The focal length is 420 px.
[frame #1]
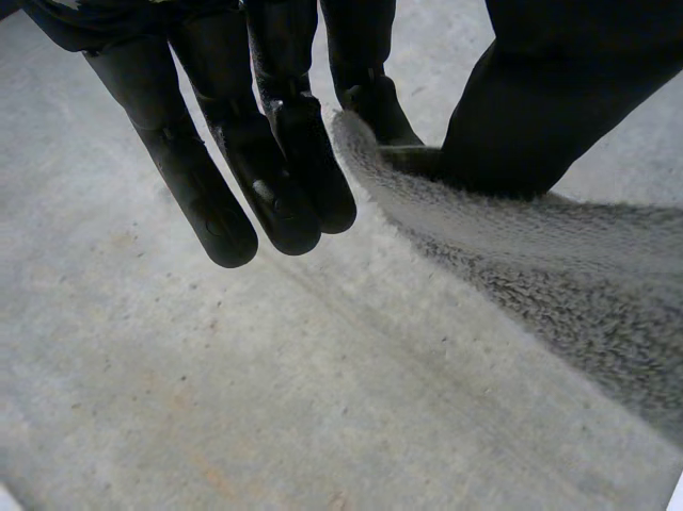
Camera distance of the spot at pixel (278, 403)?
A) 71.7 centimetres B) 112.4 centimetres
A
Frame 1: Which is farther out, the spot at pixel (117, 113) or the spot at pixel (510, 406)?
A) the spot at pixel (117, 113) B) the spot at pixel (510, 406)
A
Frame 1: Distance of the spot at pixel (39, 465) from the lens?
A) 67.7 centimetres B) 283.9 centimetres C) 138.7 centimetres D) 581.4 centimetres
A
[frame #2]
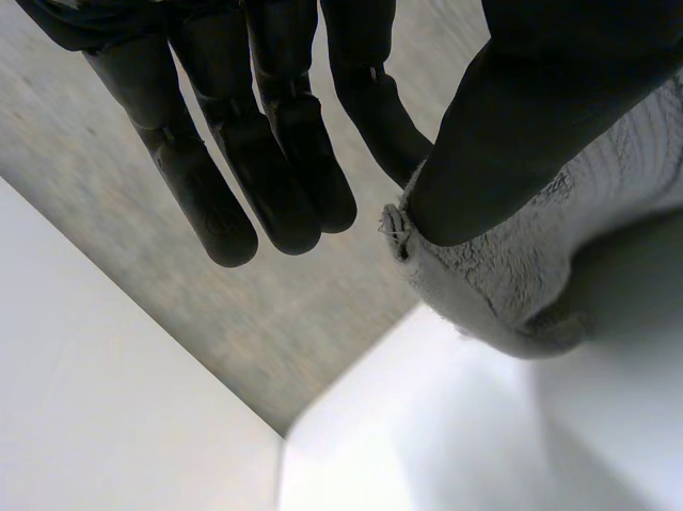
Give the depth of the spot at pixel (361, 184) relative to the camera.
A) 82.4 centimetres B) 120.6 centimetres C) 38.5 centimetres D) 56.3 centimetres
D
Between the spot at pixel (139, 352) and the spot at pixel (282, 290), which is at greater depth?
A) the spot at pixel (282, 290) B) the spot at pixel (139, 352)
A
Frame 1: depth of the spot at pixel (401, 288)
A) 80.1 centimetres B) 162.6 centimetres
A
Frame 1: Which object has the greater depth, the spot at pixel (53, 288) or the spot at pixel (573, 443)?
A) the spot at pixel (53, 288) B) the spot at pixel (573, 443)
A
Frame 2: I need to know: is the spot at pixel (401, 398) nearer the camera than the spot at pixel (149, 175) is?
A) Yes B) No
A
